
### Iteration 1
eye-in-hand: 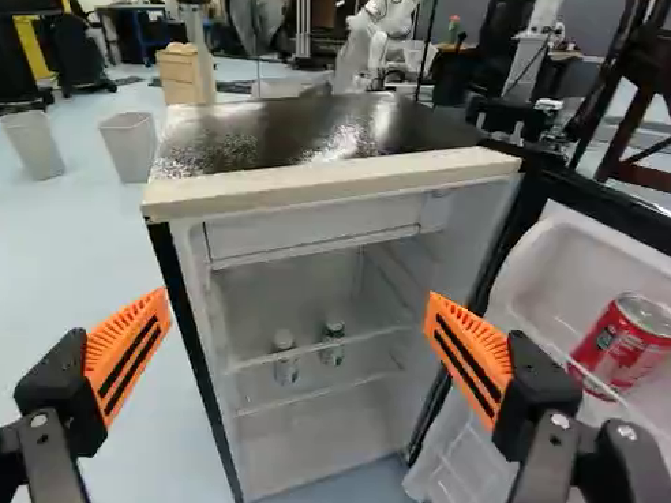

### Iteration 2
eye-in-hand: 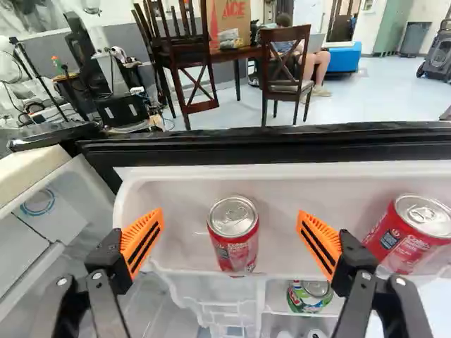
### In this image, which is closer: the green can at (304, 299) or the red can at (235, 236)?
the red can

